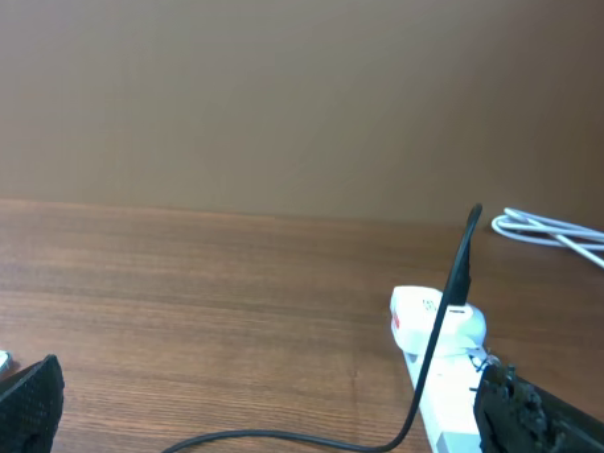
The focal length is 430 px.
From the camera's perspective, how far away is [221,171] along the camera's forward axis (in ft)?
2.013

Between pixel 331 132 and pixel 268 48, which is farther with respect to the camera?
pixel 331 132

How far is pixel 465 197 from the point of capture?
0.645 m

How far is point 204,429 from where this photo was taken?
29.5cm

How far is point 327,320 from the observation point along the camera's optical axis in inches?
16.62

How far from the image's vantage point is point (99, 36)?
53.0 cm

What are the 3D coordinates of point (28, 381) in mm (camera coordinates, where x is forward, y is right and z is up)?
(78, -52, -30)

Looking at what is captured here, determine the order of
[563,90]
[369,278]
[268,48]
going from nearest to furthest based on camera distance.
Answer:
[369,278], [268,48], [563,90]

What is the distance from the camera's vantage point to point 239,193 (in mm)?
630

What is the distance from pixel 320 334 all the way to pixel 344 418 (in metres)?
0.093

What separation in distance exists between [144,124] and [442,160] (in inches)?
16.51

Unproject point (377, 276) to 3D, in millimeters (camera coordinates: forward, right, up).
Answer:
(506, 86, -58)

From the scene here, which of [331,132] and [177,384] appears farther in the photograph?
[331,132]

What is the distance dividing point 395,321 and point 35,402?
1.061 ft

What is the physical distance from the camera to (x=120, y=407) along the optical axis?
11.91 inches

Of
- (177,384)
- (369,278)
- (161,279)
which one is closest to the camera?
(177,384)

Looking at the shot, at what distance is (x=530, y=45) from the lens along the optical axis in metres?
0.557

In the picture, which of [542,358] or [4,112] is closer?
[542,358]

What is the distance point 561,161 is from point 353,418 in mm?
503

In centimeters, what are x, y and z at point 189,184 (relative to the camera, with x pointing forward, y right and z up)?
(62.0, -16.5, 6.2)

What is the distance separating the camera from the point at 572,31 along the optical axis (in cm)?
55.1

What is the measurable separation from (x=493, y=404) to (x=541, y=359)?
364mm

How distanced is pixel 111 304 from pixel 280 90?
342 mm
